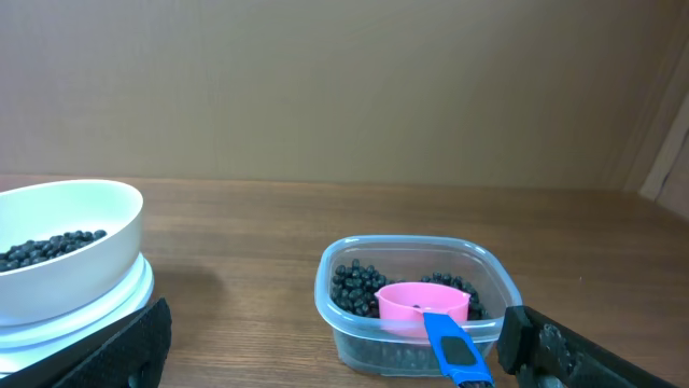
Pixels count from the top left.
The white bowl at [46, 289]: left or right of the hand?
left
Determine the axial distance between the fingertips and the white bowl at [46, 289]. (Unit: cm) Digits only.
12.8
Where does the pink scoop sit, left or right, with respect to the gripper?
right
Report the distance the pink scoop lies ahead of the fingertips along the gripper's heading. (Unit: cm) Digits only.
18.1
